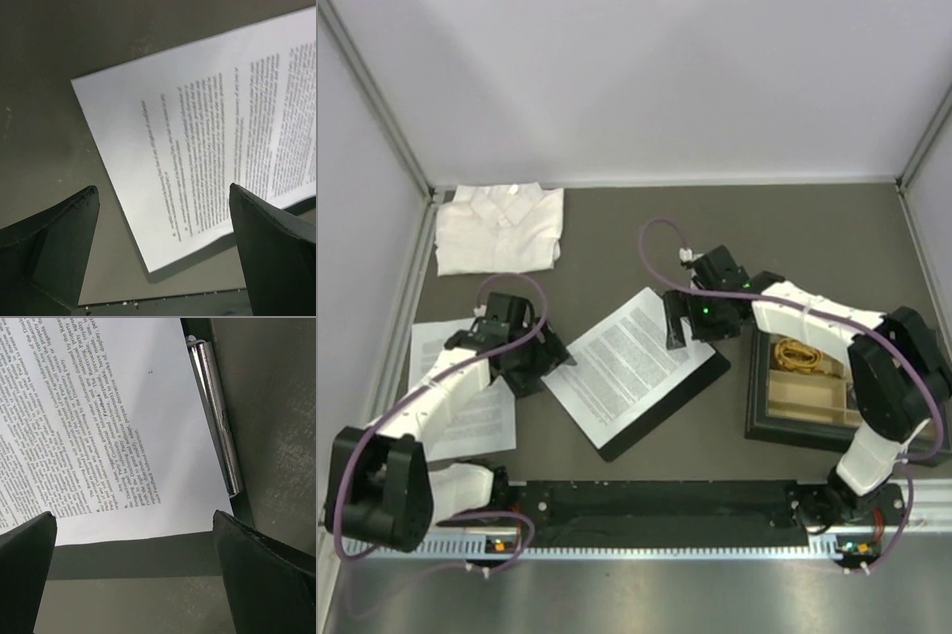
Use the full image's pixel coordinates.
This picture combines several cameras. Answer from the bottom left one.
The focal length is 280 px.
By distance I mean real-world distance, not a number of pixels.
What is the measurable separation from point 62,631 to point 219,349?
30.3 centimetres

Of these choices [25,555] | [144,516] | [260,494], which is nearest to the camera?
[25,555]

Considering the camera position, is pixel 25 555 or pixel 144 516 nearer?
pixel 25 555

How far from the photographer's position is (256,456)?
17.1cm

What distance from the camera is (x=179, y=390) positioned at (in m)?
0.165

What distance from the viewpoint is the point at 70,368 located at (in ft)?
0.585

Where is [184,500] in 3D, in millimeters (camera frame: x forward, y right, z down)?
(192, 18, 17)

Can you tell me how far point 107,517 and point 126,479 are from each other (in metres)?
0.038

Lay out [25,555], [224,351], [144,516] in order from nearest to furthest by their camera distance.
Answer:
[25,555] < [224,351] < [144,516]

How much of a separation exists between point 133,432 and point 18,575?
0.370ft

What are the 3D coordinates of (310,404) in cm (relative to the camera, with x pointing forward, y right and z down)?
(15.4, 8.2, -3.9)

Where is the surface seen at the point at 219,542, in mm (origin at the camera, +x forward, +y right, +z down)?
(141, 30, 33)

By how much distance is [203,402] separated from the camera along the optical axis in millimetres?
166

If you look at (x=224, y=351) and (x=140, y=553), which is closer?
(x=224, y=351)

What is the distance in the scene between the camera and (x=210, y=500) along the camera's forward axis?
0.188 metres

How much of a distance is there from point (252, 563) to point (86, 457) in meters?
0.138

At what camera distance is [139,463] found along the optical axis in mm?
191

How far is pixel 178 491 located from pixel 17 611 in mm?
120

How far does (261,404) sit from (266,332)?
36 millimetres

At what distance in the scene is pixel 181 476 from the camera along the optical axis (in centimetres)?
18.6

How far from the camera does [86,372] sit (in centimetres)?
17.7

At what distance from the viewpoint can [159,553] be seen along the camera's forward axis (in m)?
0.216
